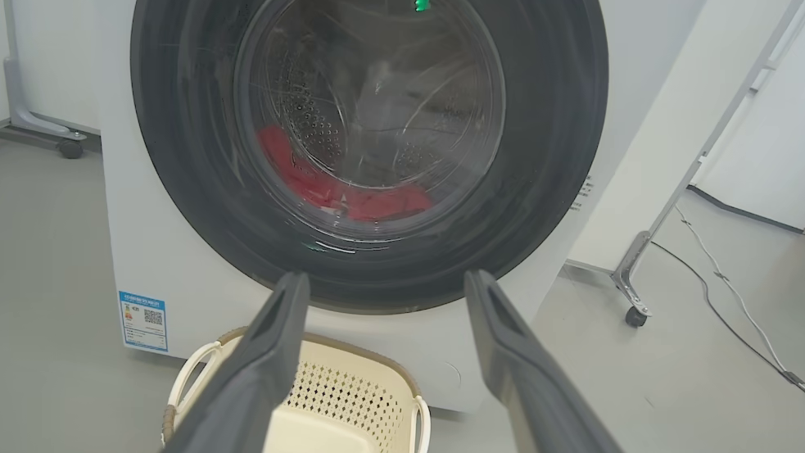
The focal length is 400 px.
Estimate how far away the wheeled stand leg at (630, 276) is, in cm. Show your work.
Real size ≈ 22.4 cm
Edge pixels: (630, 325), (631, 243)
Size in pixels = √((631 − 630)² + (325 − 243)²) = 82 px
Distance from the camera = focal length × real size / size in pixels = 400 × 22.4 / 82 = 109.3 cm
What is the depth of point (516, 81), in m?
0.38
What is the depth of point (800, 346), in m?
1.19
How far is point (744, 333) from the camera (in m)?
1.16
